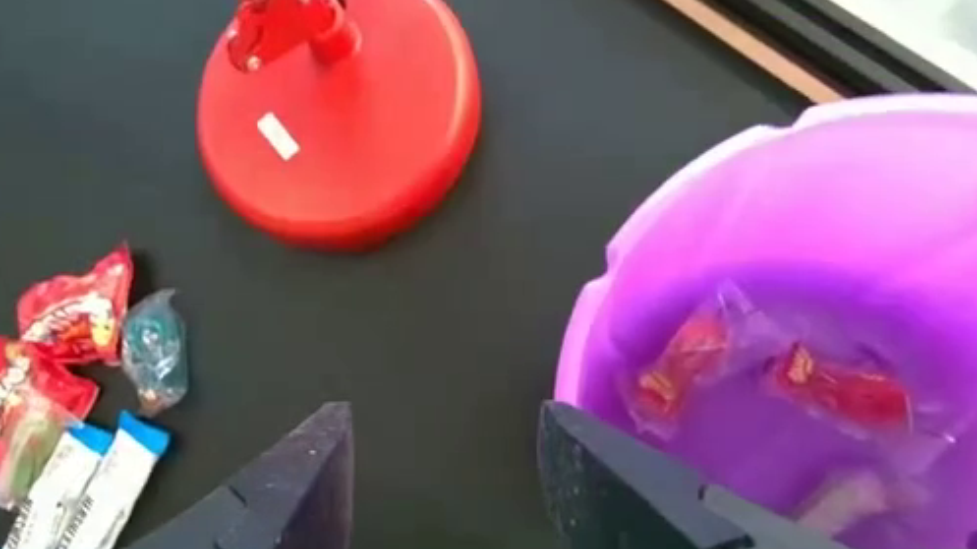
How far are the fingers' ends from the red candy seen at column 71, row 309 (meters)? No need to be exact.
0.30
Distance the end effector must still advance to draw even with the purple basket seen at column 840, row 211 (meters)? No need to be exact.
0.12
How should I move — left/right, up/down — so the gripper aims at the purple basket seen at column 840, row 211 (meters)? No need to be exact.
right 0.14, then up 0.02
